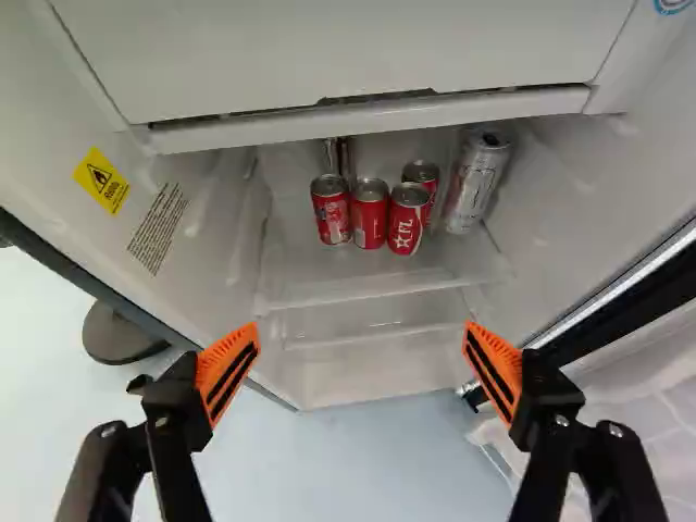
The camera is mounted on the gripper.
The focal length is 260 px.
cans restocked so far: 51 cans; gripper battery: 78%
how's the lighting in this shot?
it's bright overall, with the back of the fridge a bit dimmer.
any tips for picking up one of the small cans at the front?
grip its sides gently, don't crush it
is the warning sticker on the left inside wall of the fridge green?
no, it's yellow
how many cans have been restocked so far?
51 cans have been restocked so far.
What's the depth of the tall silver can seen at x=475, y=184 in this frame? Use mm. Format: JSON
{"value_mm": 364}
